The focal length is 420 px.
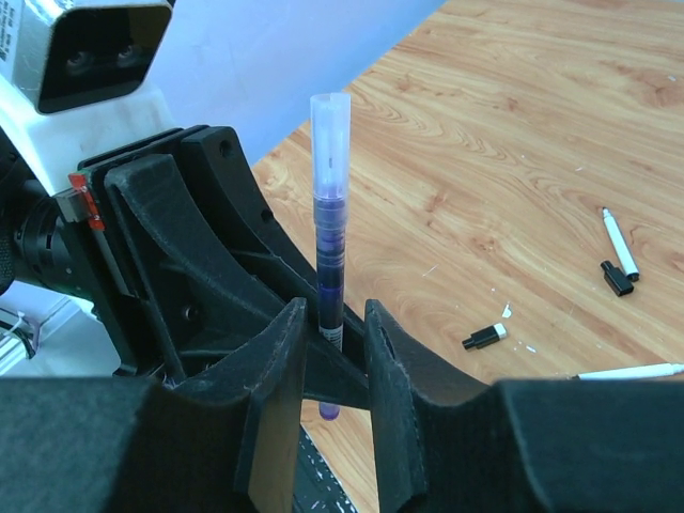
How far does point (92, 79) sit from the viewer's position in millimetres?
132

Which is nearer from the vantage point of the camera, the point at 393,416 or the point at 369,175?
the point at 393,416

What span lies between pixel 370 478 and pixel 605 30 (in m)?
0.636

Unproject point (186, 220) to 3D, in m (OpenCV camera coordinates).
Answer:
(-0.053, -0.011, 0.143)

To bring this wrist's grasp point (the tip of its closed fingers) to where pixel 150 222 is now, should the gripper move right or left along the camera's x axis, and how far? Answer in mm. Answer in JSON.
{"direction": "left", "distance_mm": 54}

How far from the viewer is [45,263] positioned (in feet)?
0.597

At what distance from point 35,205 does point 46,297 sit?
612 mm

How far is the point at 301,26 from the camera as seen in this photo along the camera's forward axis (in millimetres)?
694

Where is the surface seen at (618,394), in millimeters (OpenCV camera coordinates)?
(23, 11, 33)

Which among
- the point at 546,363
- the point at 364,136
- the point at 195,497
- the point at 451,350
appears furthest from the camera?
the point at 364,136

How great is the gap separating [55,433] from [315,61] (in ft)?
2.615

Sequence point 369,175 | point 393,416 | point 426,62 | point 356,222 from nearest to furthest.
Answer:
point 393,416 < point 356,222 < point 369,175 < point 426,62

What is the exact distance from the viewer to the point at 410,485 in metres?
0.065

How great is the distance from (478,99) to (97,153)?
1.807 feet

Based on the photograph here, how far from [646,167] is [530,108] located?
16.2cm

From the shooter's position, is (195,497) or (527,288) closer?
(195,497)

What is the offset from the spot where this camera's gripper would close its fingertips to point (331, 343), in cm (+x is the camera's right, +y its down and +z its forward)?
(0.4, 1.4, 0.8)

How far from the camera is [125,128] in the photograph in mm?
155

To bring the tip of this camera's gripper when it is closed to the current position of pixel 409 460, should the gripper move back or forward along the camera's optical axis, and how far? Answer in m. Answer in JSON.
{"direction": "back", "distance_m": 0.088}

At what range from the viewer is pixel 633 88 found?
0.490 metres

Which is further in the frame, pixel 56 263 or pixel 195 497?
pixel 56 263

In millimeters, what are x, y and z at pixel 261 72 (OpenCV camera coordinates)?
(-131, -307, 698)

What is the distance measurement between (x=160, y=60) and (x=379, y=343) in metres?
0.649

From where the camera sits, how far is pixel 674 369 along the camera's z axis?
1.056ft

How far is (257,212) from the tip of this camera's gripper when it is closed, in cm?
5.0

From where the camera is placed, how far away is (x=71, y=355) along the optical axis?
2.060 feet

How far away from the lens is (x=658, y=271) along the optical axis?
1.211 feet
